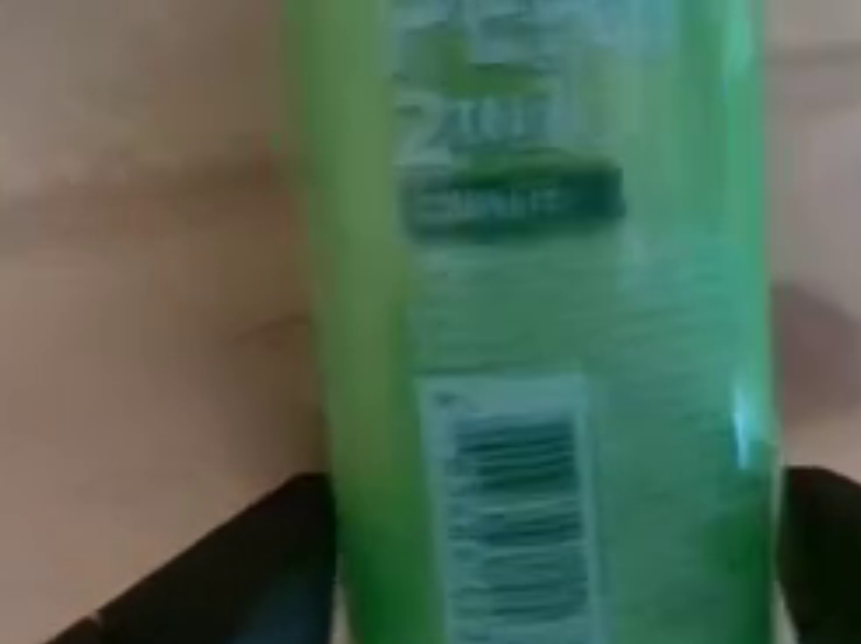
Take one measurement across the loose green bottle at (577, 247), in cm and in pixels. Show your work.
Real size ≈ 3.5 cm
Endpoints: (317, 257), (765, 240)
Size in pixels = sqrt((765 - 317)^2 + (257 - 240)^2) = 448 px
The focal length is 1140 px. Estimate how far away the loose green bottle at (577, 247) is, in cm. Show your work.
Distance from the camera = focal length * real size / size in pixels = 1140 * 3.5 / 448 = 8.9 cm
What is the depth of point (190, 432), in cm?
10.5
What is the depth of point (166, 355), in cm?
10.3
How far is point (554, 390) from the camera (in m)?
0.08
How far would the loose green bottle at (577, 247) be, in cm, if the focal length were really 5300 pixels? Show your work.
Distance from the camera = focal length * real size / size in pixels = 5300 * 3.5 / 448 = 41.4 cm
